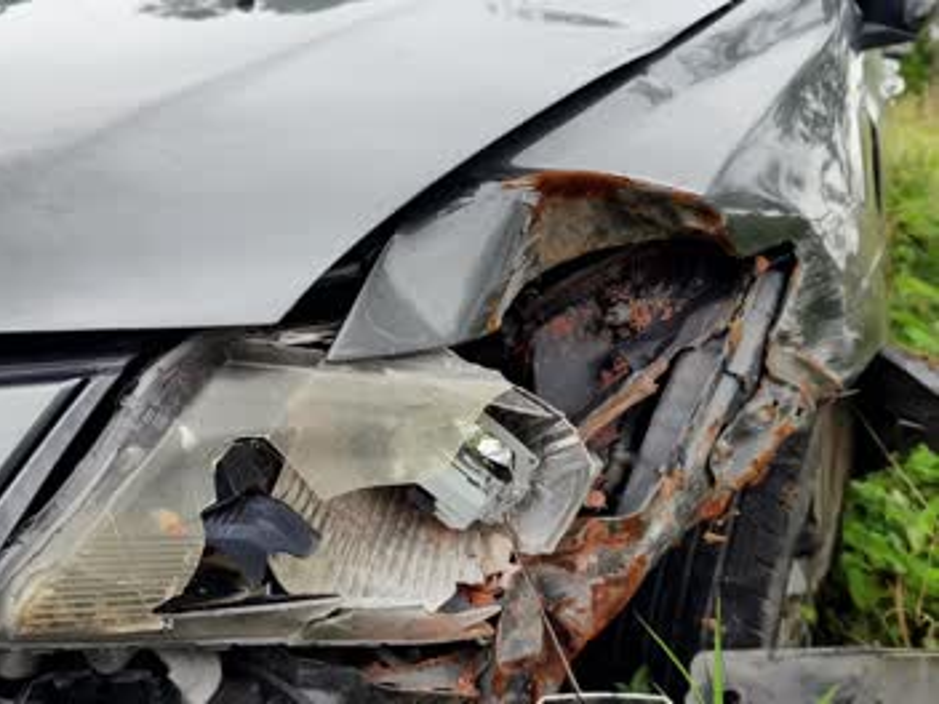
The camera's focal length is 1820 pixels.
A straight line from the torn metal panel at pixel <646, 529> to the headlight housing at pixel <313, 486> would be 0.4 m long.
